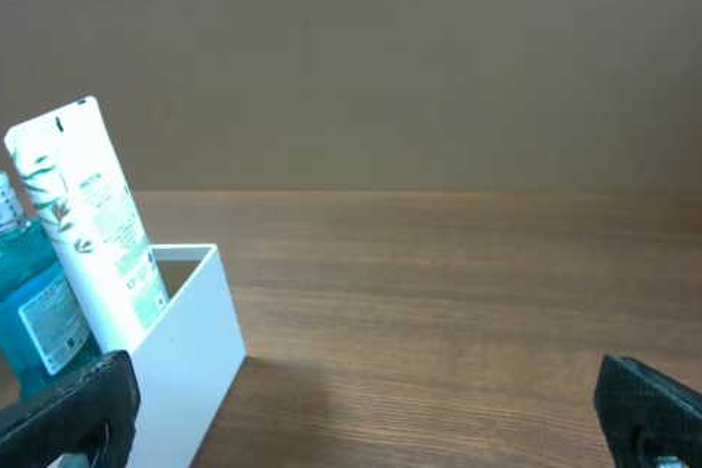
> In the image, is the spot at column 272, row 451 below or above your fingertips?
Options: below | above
below
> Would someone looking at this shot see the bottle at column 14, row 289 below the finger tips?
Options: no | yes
no
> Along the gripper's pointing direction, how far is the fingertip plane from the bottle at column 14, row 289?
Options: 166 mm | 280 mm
166 mm
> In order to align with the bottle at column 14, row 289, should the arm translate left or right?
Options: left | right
left
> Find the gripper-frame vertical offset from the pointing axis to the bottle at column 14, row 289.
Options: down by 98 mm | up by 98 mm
down by 98 mm
